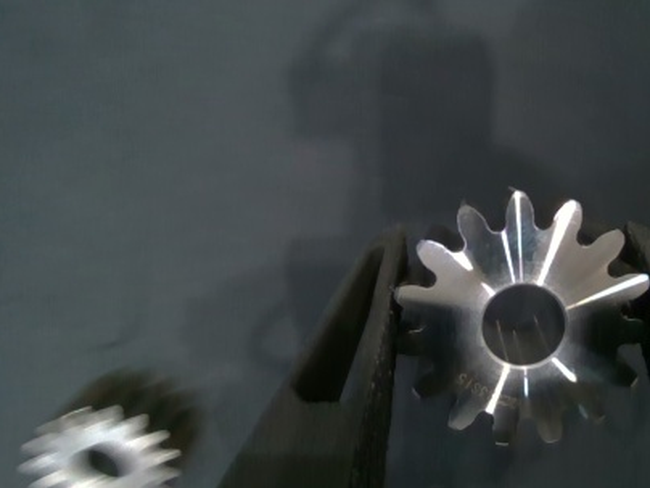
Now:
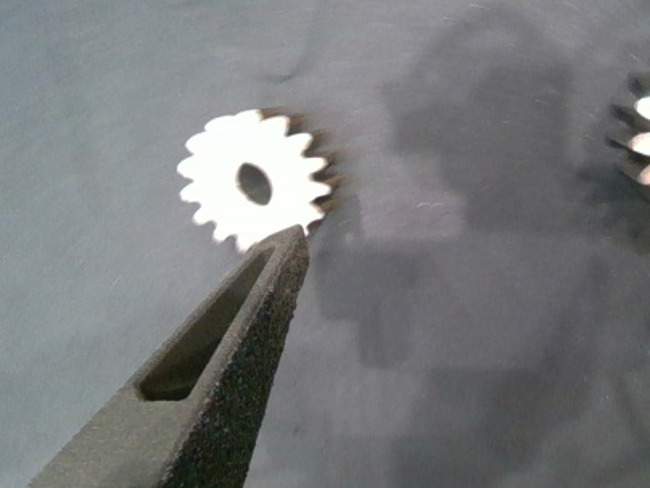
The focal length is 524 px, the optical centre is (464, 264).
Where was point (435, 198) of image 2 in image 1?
hidden
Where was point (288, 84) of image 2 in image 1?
[118, 349]
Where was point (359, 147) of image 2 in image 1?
[201, 385]
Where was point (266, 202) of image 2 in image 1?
[116, 474]
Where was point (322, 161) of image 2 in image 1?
[166, 432]
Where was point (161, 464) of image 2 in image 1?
on the gripper
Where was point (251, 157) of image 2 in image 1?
[92, 443]
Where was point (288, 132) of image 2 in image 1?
[131, 387]
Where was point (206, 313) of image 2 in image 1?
on the gripper
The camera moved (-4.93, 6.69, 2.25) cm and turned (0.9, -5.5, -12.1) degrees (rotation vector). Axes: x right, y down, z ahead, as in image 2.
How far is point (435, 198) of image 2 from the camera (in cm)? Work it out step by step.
Same point in image 1: hidden, so can't triangulate
Estimated depth ≈ 17.8 cm
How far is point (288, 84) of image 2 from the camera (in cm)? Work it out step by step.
Same point in image 1: (118, 349)
Lens distortion: small
Corrected for the turn = (118, 349) rotated by (-0.9, 5.5, 12.1) degrees = (175, 287)
Shift in y = 287 - 84 = 203 px
Pixels from centre = 287 - 264 = 23 px
Depth = (focal length × move down - pixels from centre × move ahead) / shift = (524 × 6.69 - 23 × 2.25) / 203 = (3505.56 - 51.75) / 203 = 3453.81 / 203 = 17.0 cm
